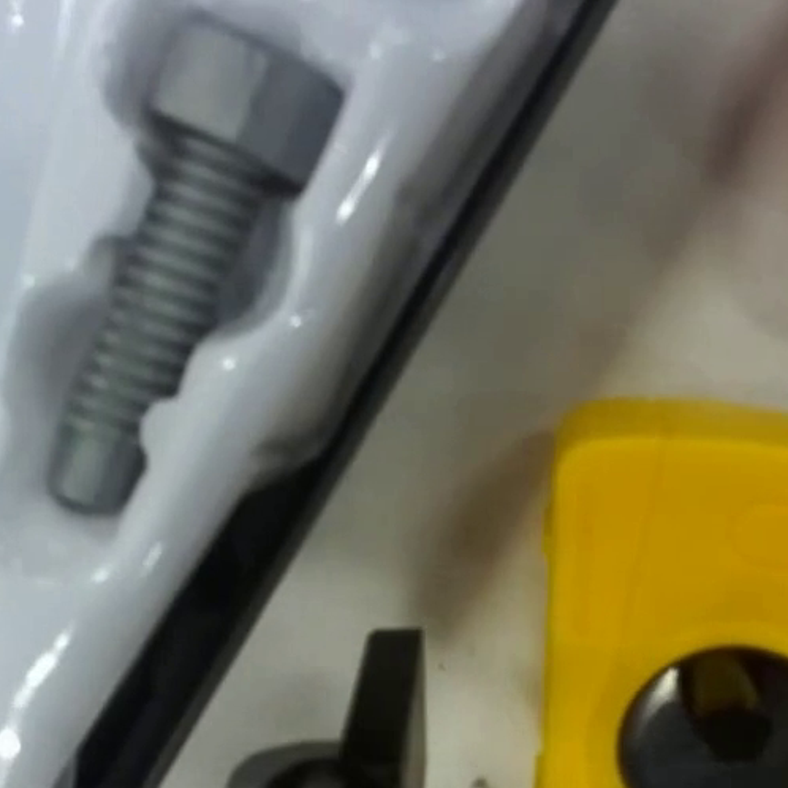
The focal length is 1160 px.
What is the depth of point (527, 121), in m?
0.13
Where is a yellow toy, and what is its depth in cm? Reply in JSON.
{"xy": [728, 679], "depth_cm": 14.7}
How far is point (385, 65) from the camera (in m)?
0.12
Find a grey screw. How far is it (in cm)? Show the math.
Pixel: (244, 105)
Endpoints: (67, 507), (268, 46)
Span in the image = √((268 − 67)² + (507 − 46)²) = 503 px
Real span ≈ 5.2 cm
Depth = focal length × real span / span in the image = 1160 × 5.2 / 503 = 12.0 cm
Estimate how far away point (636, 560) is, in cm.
14.5
